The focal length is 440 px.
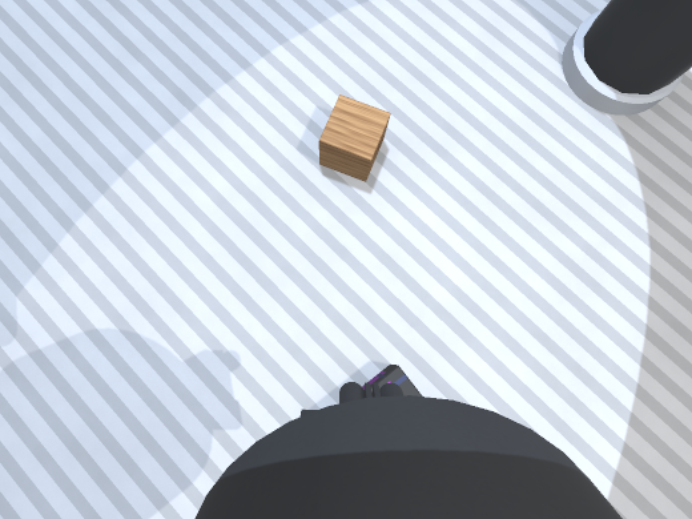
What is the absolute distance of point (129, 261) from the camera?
0.32 m

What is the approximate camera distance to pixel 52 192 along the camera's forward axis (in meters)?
0.33

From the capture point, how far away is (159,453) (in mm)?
296

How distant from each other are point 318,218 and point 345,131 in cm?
6.9

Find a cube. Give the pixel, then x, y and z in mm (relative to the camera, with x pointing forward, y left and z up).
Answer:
[353,137], at (312, -4, 87)

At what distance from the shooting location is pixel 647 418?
0.32 metres

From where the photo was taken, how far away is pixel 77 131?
0.34 metres

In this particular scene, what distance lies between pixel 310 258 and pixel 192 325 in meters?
0.10

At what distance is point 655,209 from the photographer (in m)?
0.36

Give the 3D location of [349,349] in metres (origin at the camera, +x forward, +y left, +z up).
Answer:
(0.319, -0.001, -0.066)

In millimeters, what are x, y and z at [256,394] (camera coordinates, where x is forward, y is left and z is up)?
(308, 66, -97)

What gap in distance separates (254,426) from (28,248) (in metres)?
0.22

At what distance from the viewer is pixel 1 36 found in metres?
0.36

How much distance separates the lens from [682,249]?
350 millimetres
